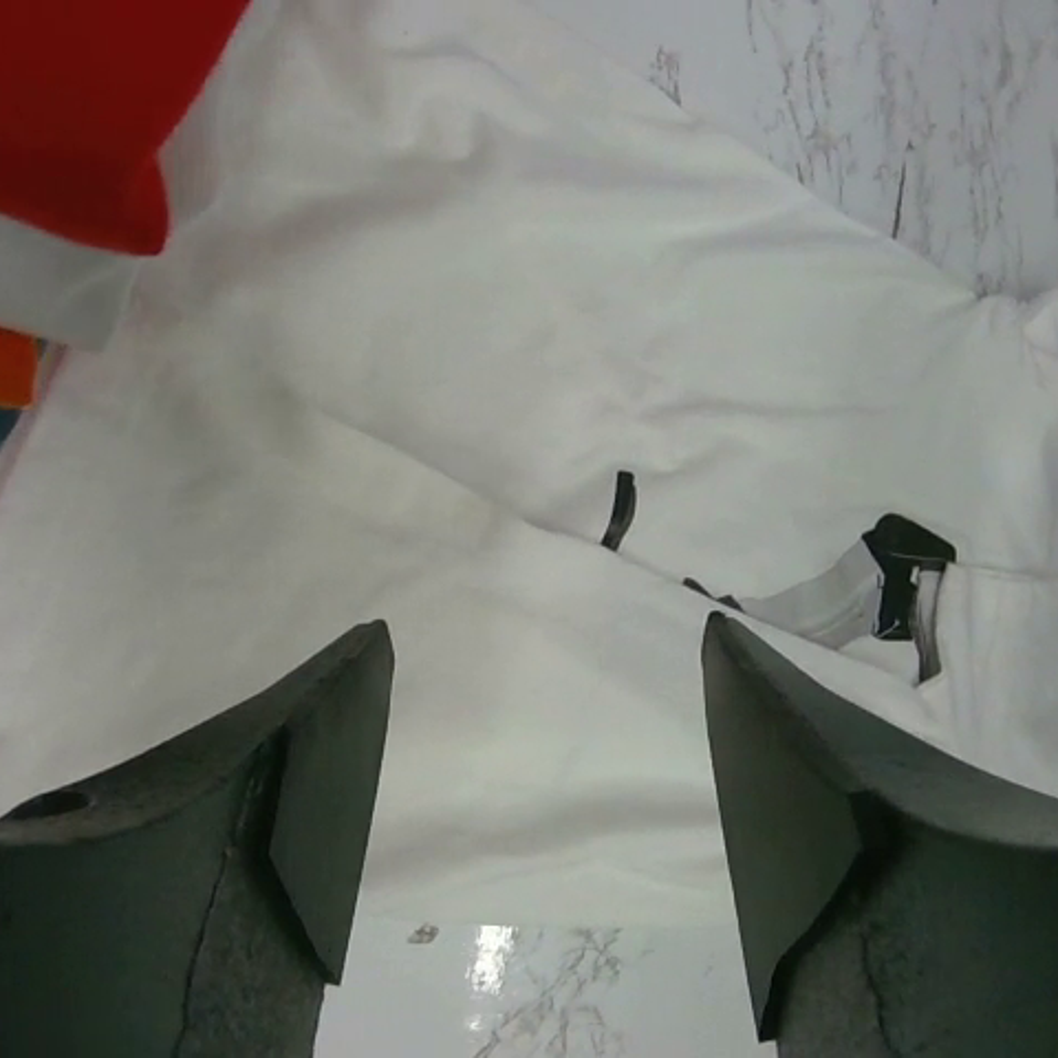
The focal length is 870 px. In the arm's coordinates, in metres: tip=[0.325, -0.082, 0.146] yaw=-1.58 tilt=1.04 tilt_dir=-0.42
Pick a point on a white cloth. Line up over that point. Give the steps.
White cloth: at (479, 285)
Going straight down, the gripper lands at: (297, 608)
Error right in the picture: about 0.060 m
Error up in the picture: about 0.108 m
Picture right, in the arm's axes = (cos(yaw), sin(yaw)) = (cos(-1.58), sin(-1.58)) = (-0.009, -1.000)
Picture up, in the arm's axes = (-sin(yaw), cos(yaw)) = (1.000, -0.009)
Move = error right * picture right + error up * picture up = 0.060 * (-0.009, -1.000) + 0.108 * (1.000, -0.009) = (0.107, -0.061) m
New position = tip + move = (0.325, -0.082) + (0.107, -0.061) = (0.432, -0.143) m
Length of the move = sqrt(0.107^2 + (-0.061)^2) = 0.123 m
Lined up before moving (within 0.02 m)? 0.123 >= 0.02, so no
